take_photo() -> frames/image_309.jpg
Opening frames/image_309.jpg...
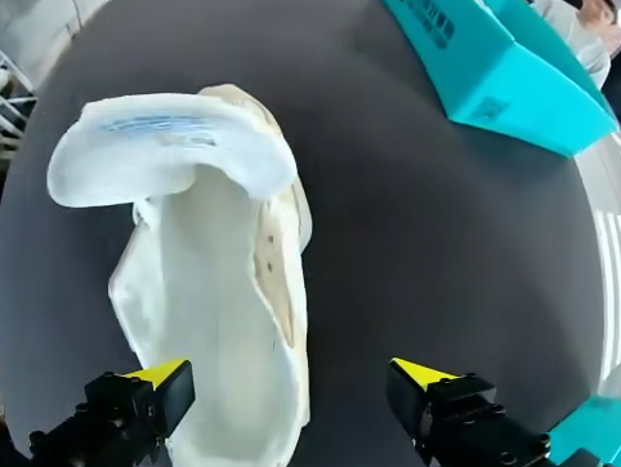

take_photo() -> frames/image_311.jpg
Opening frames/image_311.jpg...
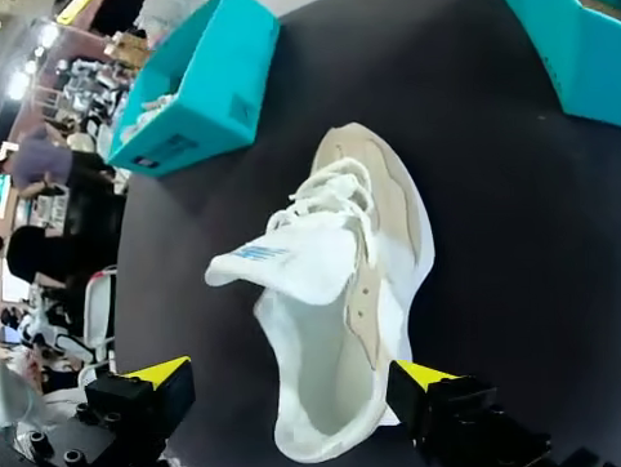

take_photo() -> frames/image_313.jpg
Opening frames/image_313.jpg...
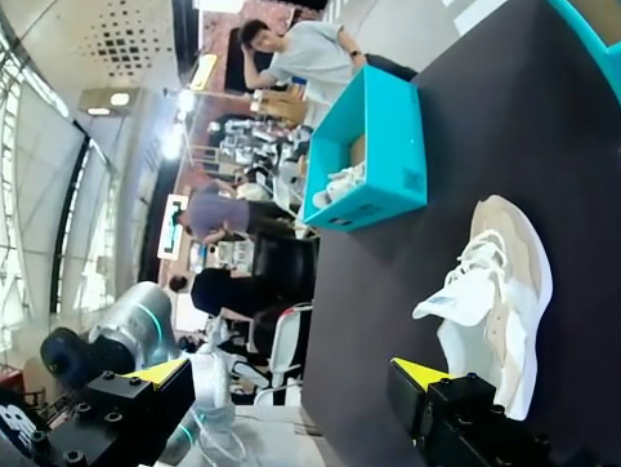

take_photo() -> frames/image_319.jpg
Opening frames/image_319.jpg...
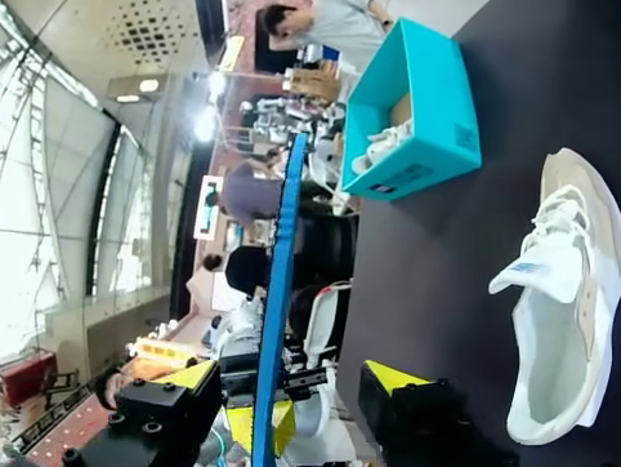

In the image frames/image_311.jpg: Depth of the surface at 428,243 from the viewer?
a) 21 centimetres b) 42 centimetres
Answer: a)
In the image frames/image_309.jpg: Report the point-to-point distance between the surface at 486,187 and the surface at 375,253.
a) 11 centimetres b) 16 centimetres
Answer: b)
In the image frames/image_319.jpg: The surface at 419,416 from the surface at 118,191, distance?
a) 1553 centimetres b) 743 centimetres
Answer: b)
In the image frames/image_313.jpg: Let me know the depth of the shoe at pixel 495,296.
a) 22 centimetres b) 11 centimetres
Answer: a)
